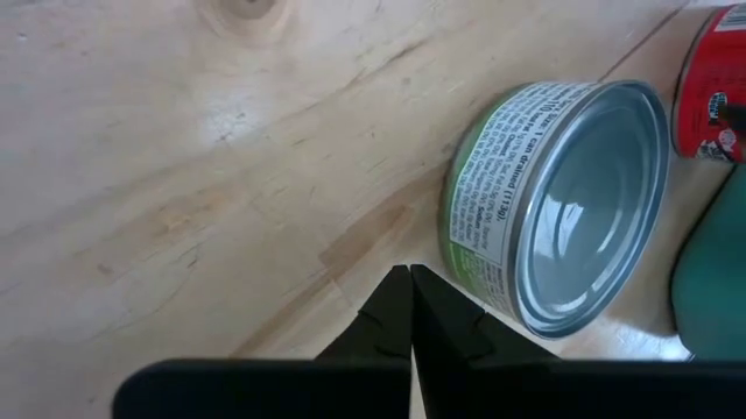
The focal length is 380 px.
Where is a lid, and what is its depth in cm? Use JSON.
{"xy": [595, 199], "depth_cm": 11.9}
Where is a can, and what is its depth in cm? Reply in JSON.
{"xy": [555, 185], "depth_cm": 10.0}
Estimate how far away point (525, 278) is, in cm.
10.3
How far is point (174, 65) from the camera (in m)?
0.07
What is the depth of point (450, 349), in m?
0.07
